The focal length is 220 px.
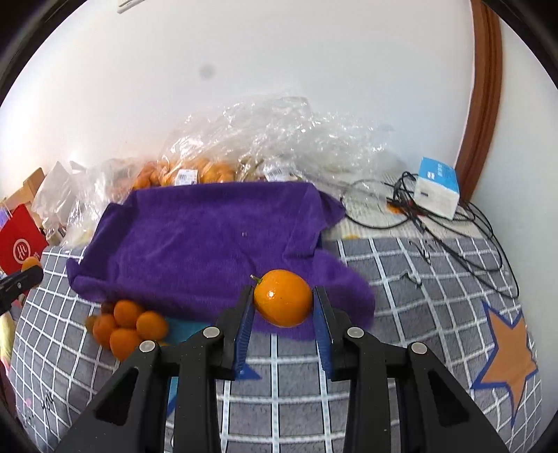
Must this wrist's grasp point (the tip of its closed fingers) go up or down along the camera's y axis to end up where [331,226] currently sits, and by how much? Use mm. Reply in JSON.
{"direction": "up", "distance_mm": 52}

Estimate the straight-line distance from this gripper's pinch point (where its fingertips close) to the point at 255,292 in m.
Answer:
0.027

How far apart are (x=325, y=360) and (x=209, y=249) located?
8.87 inches

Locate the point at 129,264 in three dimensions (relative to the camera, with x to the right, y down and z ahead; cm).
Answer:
(-21.4, 3.7, 24.3)

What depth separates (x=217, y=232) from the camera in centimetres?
28.6

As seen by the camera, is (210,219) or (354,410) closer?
(354,410)

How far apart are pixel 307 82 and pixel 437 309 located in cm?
42.5

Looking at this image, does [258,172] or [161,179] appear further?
[161,179]

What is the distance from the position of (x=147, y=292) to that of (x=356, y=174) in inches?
14.67

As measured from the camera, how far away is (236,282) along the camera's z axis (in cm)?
23.0

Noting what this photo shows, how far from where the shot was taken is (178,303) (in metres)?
0.179

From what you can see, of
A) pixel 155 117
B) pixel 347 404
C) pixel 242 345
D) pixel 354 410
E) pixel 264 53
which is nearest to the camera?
pixel 354 410

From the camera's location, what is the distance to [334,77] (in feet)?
1.052

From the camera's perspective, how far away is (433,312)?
0.176 meters

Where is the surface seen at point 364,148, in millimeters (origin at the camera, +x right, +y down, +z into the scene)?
(147, -162, 346)

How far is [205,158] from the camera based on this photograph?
0.382 m

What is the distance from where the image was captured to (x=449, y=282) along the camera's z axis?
0.216 metres

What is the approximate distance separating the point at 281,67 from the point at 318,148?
0.599ft

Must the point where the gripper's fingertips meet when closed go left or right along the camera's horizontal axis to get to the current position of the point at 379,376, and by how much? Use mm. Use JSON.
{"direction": "right", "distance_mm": 29}

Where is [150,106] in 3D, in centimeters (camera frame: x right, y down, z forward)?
(-30.3, -30.0, 35.2)

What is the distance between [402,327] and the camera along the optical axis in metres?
0.181

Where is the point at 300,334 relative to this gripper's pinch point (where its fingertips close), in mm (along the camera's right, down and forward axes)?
(15, 52, 54)

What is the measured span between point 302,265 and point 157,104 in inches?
18.22

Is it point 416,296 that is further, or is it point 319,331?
point 416,296

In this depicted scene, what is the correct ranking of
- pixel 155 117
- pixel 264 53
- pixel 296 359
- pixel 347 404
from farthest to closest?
pixel 155 117
pixel 264 53
pixel 296 359
pixel 347 404

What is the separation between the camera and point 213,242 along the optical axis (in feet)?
0.895
